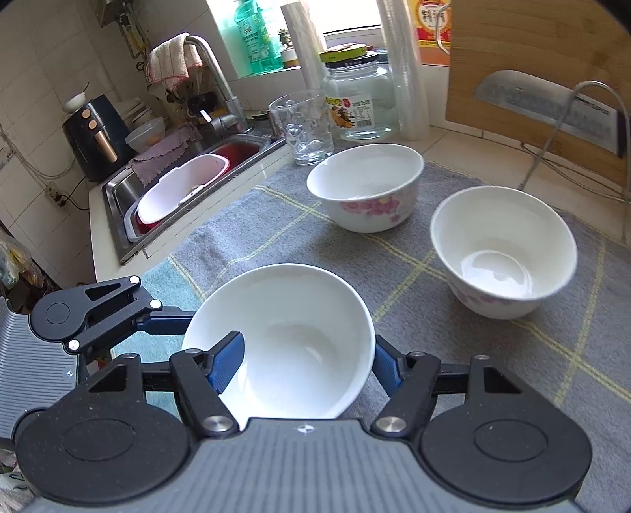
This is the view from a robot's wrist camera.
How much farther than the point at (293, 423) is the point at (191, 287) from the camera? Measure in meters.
0.244 metres
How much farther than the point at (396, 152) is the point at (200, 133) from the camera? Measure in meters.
0.620 metres
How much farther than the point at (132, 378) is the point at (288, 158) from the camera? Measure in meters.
0.378 metres
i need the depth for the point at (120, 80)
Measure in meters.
1.205 metres
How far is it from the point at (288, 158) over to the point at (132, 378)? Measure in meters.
0.432 metres
